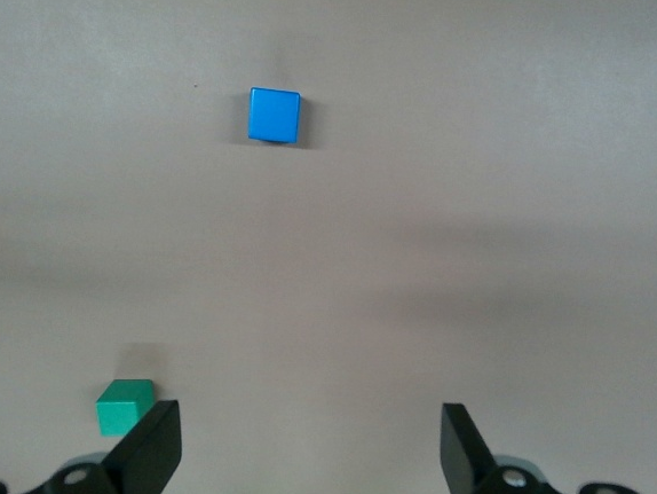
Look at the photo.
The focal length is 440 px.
Let me check the distance from the surface at (343,446) to the surface at (227,331). Use a full sentence. The distance of the surface at (343,446) from the surface at (227,331) is about 234 mm.
Say whether the surface at (343,446) is located less than 300 mm from the camera that shot this. No.
How far back from the lens is the surface at (632,430)? Use a full sentence. The distance from the camera to the surface at (632,430) is 621 mm.
Distance of the surface at (219,379) from the lens? Use a full sentence. The distance from the camera to the surface at (219,379) is 582 mm.
Between the surface at (97,386) and the surface at (632,430), how far is it? Use a full sentence. The vector from the surface at (632,430) to the surface at (97,386) has a length of 749 mm.
Which one's nearer, the surface at (163,80) or the surface at (227,331)? Use a full sentence. Of the surface at (163,80) and the surface at (227,331), the camera is closer to the surface at (163,80).
Less than 300 mm from the camera: is that where the surface at (227,322) is? No.
